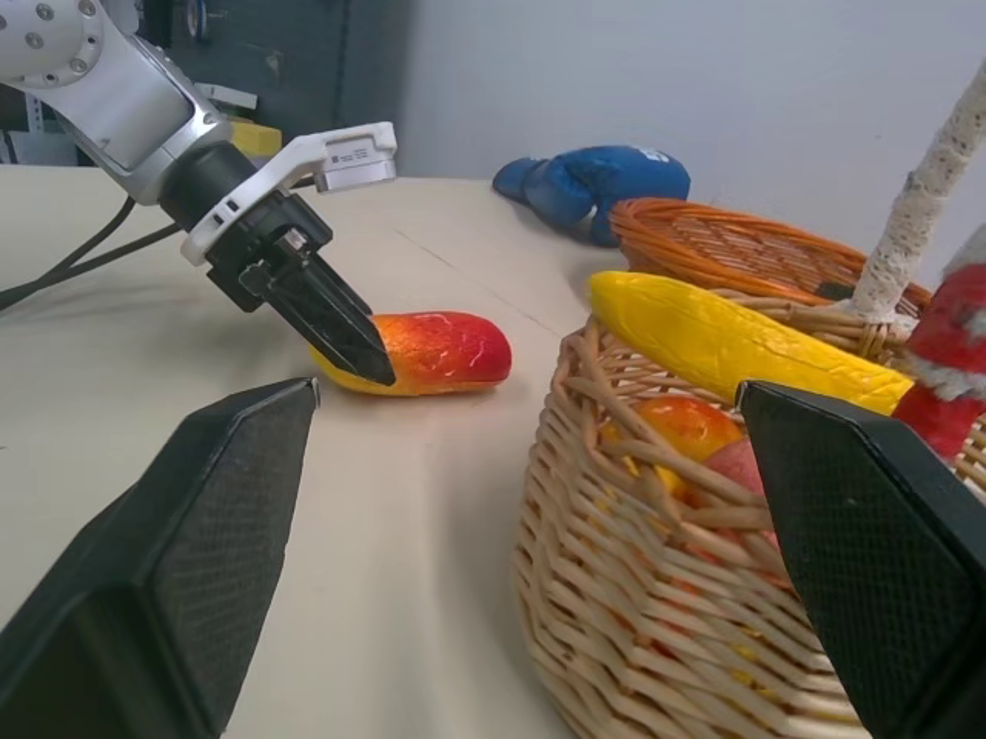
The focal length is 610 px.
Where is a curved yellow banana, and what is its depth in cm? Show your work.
Pixel: (703, 337)
Opposite edges: (722, 397), (759, 312)
Size in the image = sqrt((759 - 722)^2 + (397 - 312)^2) = 93 px
True size ≈ 3.5 cm
Distance = focal length * true size / size in the image = 610 * 3.5 / 93 = 23.0 cm
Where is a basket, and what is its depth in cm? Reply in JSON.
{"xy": [666, 622], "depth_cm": 16.1}
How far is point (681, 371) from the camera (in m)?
0.234
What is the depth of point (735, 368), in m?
0.229
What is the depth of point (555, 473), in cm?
20.0
